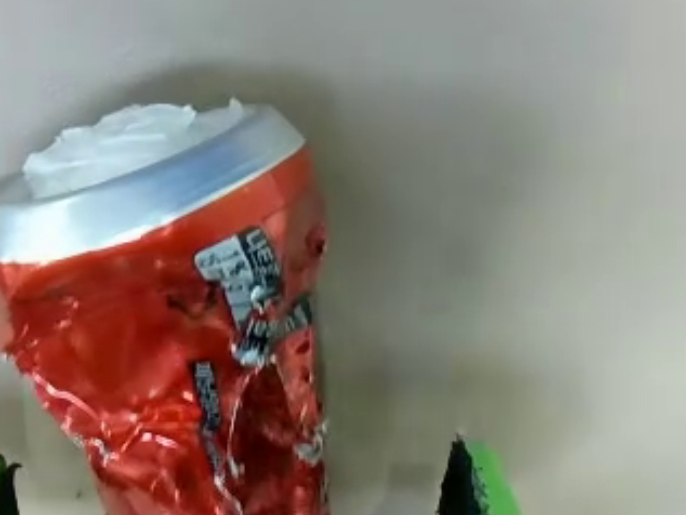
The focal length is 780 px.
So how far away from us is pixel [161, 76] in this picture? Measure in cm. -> 13.4
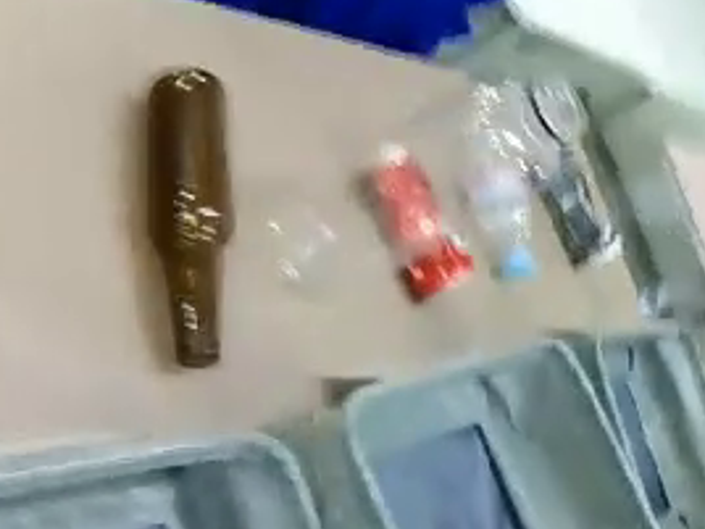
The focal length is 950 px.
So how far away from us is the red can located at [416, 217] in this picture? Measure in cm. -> 76.5
